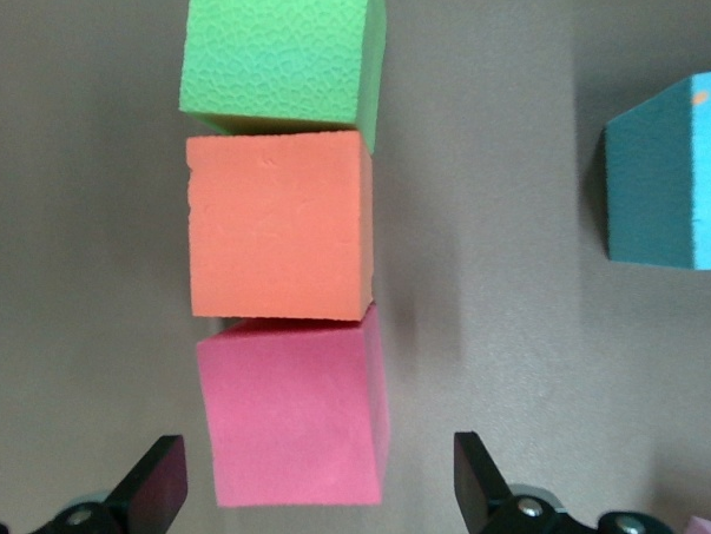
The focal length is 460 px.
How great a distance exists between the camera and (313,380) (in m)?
0.149

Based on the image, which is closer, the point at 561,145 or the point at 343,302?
the point at 343,302

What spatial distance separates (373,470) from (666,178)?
13.6 cm

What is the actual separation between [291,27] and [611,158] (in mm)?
136

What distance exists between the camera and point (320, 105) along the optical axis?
147mm

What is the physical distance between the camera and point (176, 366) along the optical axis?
21.7 centimetres

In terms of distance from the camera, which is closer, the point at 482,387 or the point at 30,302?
the point at 482,387

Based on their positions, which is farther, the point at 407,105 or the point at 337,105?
the point at 407,105

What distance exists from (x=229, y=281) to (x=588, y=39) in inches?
7.00

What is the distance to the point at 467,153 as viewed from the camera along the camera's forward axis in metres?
0.200

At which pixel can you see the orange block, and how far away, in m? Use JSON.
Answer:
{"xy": [277, 224], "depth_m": 0.150}

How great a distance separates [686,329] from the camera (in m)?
0.194

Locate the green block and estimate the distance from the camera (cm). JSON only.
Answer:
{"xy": [278, 53], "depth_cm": 14.7}

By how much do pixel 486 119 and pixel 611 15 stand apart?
6.5cm

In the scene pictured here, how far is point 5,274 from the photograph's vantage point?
0.223m

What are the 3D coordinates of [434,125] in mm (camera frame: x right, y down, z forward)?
(35, -62, 201)

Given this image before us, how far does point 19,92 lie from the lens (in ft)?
0.715

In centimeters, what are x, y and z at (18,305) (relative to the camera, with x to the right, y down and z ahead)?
(-16.8, 1.9, 22.3)

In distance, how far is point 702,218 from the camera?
0.137 meters
